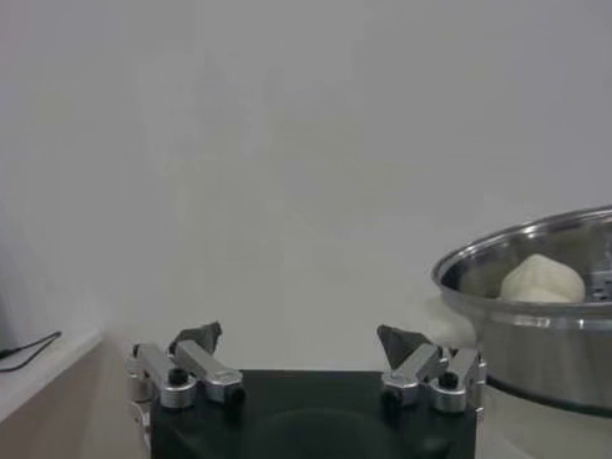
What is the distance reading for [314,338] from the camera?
26.44 inches

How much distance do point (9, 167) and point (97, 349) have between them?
12.86 inches

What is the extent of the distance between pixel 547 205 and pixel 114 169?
68.4 centimetres

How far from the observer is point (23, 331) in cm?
65.2

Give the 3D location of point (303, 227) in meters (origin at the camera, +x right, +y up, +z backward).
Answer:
(-0.005, 0.003, -0.651)

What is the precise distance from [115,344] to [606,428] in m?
0.65

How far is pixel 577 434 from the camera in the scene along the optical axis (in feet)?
0.91

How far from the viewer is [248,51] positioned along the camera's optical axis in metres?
0.62

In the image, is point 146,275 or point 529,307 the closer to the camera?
point 529,307

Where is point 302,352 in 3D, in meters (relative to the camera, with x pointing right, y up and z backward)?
(-0.007, -0.201, -0.673)

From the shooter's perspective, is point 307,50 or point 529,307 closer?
point 529,307

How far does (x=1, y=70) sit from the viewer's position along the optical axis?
617 millimetres

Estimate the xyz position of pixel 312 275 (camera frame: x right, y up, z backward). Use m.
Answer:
(0.009, -0.073, -0.659)

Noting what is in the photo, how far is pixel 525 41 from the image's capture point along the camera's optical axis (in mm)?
628

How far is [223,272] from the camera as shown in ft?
2.15

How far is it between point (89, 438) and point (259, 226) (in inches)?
18.51

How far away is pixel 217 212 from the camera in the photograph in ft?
2.12

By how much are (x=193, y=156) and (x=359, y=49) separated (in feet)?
0.99

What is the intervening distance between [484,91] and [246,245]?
43.5 cm

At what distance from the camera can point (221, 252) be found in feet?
2.14

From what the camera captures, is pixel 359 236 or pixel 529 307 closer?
pixel 529 307
